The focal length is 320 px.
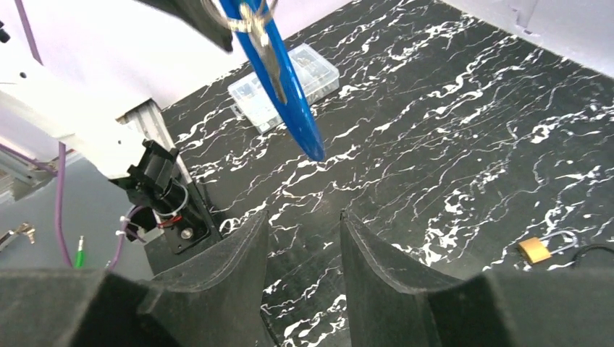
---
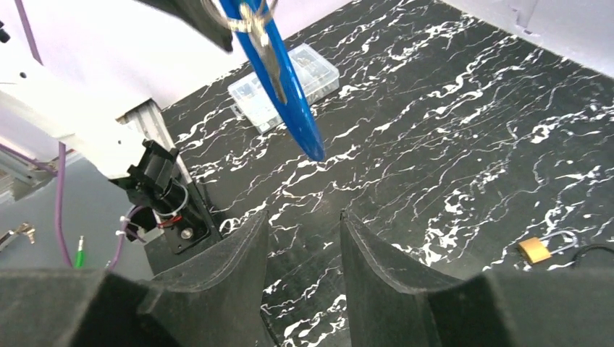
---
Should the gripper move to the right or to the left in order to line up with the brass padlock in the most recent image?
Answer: Right.
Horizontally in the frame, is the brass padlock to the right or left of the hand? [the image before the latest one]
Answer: Right.
